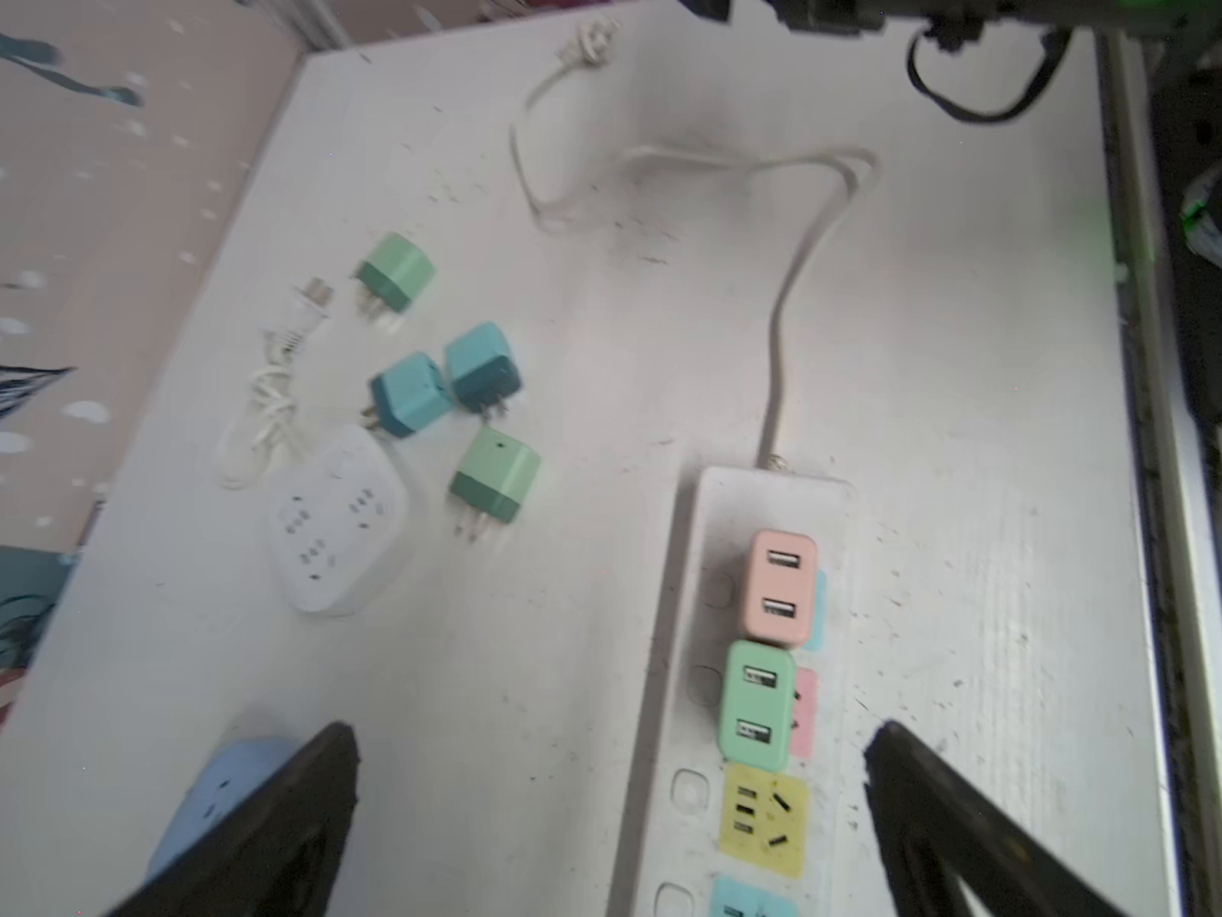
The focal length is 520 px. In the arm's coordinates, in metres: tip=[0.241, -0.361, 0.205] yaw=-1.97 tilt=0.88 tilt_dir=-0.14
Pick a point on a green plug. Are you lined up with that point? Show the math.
Green plug: pixel (753, 701)
Where the gripper would land if lowered vertically: (709, 700)
Offset right in the picture: about 0.022 m
Offset up in the picture: about 0.002 m
Picture right, in the arm's axes = (cos(yaw), sin(yaw)) = (cos(-1.97), sin(-1.97)) = (-0.389, -0.921)
Picture up, in the arm's axes = (-sin(yaw), cos(yaw)) = (0.921, -0.389)
Move = offset right * picture right + offset up * picture up = 0.022 * (-0.389, -0.921) + 0.002 * (0.921, -0.389) = (-0.007, -0.021) m
New position = tip + move = (0.241, -0.361) + (-0.007, -0.021) = (0.234, -0.382) m
Length of the move = sqrt((-0.007)^2 + (-0.021)^2) = 0.022 m
Lined up (within 0.02 m)? 0.022 >= 0.02, so no
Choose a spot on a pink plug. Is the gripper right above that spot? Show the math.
Pink plug: pixel (780, 586)
Where the gripper would land if lowered vertically: (709, 700)
Offset right in the picture: about 0.037 m
Offset up in the picture: about 0.041 m
Picture right, in the arm's axes = (cos(yaw), sin(yaw)) = (cos(-1.97), sin(-1.97)) = (-0.389, -0.921)
Picture up, in the arm's axes = (-sin(yaw), cos(yaw)) = (0.921, -0.389)
Move = offset right * picture right + offset up * picture up = 0.037 * (-0.389, -0.921) + 0.041 * (0.921, -0.389) = (0.023, -0.050) m
New position = tip + move = (0.241, -0.361) + (0.023, -0.050) = (0.264, -0.411) m
Length of the move = sqrt(0.023^2 + (-0.050)^2) = 0.055 m
Lined up (within 0.02 m)? 0.055 >= 0.02, so no
